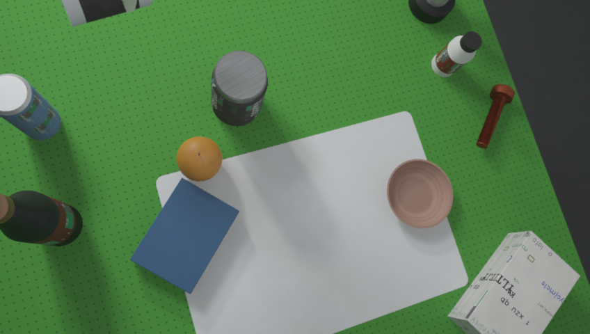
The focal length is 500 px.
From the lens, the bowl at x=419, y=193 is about 80 centimeters away.
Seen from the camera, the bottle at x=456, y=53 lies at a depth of 78 centimeters.
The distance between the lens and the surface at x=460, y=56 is 78 centimeters.
